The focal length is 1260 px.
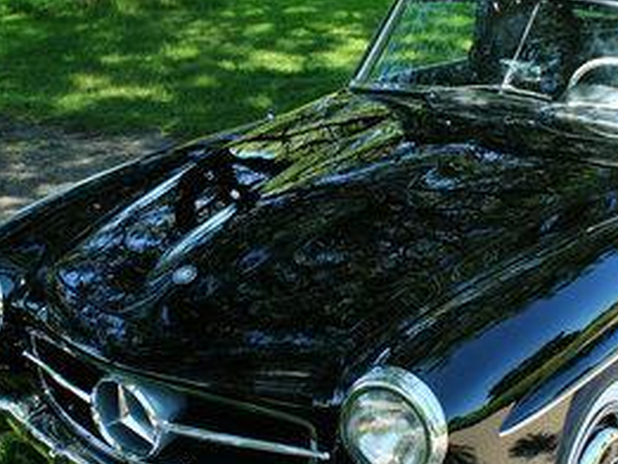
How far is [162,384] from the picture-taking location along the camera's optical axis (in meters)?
3.25

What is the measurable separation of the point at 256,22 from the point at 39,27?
1.98 m

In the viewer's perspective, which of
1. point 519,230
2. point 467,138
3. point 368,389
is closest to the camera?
point 368,389

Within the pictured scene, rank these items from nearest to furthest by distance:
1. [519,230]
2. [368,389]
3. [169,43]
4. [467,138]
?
[368,389], [519,230], [467,138], [169,43]

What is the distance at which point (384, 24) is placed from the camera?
16.6ft

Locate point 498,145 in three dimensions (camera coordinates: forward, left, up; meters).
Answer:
(4.20, -0.64, 0.29)

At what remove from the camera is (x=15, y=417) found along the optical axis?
3561 millimetres

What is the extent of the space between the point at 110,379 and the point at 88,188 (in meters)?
1.19

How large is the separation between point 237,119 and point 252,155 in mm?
3978

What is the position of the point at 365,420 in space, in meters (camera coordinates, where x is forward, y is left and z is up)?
(2.96, -0.13, -0.44)

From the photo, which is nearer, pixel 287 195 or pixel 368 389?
pixel 368 389

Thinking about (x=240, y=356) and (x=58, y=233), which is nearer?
(x=240, y=356)

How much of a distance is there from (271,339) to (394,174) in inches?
40.1

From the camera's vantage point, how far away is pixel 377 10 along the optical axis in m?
12.4

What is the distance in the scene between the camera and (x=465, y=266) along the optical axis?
11.2 ft

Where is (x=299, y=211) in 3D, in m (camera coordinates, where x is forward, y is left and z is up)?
(3.83, 0.03, 0.06)

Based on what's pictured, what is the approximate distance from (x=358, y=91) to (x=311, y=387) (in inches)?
83.7

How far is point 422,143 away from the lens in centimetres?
428

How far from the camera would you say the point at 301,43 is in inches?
426

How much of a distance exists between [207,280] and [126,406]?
40 centimetres

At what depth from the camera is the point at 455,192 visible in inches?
152

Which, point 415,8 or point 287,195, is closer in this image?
point 287,195

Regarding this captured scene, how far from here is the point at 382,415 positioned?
9.67ft
